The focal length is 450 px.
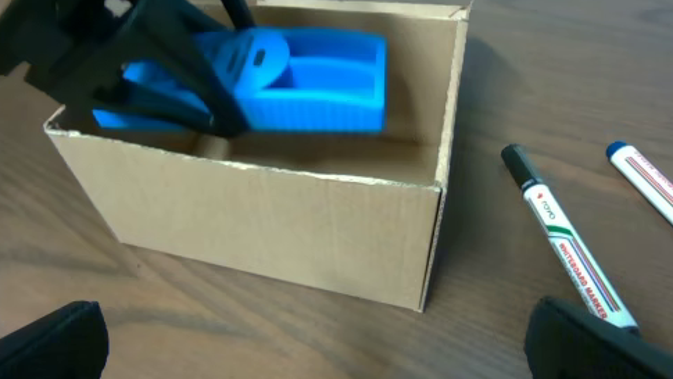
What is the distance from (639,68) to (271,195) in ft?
1.139

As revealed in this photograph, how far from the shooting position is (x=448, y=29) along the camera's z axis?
0.253m

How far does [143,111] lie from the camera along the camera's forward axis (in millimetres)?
188

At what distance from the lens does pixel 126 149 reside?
0.633 feet

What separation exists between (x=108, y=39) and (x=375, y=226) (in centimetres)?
12.4

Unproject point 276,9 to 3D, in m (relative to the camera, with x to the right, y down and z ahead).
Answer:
(-0.036, -0.110, 0.268)

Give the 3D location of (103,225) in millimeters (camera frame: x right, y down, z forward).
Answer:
(-154, 24, 290)

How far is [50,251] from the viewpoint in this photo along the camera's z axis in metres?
0.278

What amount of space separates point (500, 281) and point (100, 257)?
0.777 feet

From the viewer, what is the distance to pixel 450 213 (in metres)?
0.287

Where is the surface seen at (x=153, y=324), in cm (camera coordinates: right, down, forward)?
(-10.0, 7.3, 24.3)

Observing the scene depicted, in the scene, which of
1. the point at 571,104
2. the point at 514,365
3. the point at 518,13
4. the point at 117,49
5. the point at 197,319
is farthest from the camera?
the point at 518,13

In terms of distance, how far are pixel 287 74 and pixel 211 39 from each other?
1.91 inches

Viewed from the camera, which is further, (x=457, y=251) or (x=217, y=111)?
(x=457, y=251)

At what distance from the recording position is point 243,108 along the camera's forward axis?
0.628 ft

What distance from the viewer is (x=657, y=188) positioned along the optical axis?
0.279 m

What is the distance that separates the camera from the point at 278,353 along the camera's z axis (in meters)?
0.230

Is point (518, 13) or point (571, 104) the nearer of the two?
point (571, 104)

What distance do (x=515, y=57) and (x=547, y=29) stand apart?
6.0cm

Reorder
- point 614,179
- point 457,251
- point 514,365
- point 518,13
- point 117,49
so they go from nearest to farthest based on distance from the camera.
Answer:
1. point 117,49
2. point 514,365
3. point 457,251
4. point 614,179
5. point 518,13

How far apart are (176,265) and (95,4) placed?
6.39 inches

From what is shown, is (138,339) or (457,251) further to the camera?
(457,251)

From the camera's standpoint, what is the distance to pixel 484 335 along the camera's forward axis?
234 millimetres
